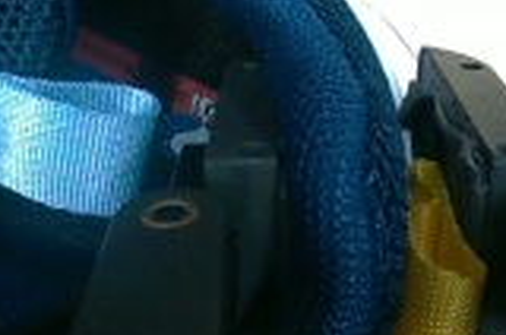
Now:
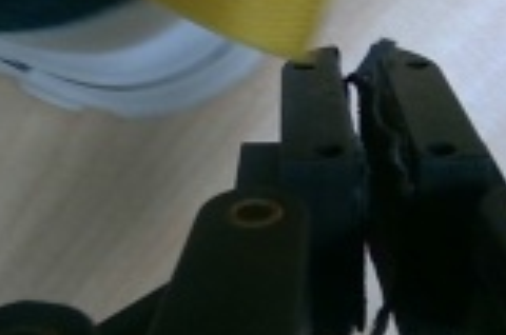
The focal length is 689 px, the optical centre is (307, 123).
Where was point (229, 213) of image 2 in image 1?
on the gripper
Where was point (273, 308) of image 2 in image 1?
on the gripper
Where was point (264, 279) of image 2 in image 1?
on the gripper
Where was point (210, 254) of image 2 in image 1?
on the gripper
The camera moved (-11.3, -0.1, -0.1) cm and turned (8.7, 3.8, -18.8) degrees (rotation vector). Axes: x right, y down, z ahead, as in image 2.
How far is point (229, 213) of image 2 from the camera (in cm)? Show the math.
Match in image 1: it moves with the camera, so can't triangulate
Estimated depth ≈ 7.7 cm
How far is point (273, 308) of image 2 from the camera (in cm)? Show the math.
Match in image 1: it moves with the camera, so can't triangulate
Estimated depth ≈ 6.3 cm
